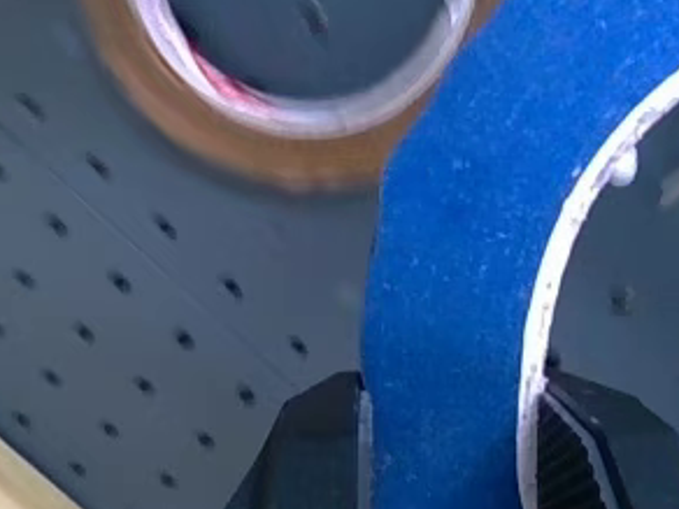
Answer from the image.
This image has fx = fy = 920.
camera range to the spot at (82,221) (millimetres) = 279
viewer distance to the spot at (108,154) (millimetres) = 261
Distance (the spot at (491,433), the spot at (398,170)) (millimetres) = 29
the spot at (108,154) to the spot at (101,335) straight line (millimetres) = 68
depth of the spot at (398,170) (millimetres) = 98
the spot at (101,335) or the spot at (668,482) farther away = spot at (101,335)
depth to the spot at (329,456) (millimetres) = 75
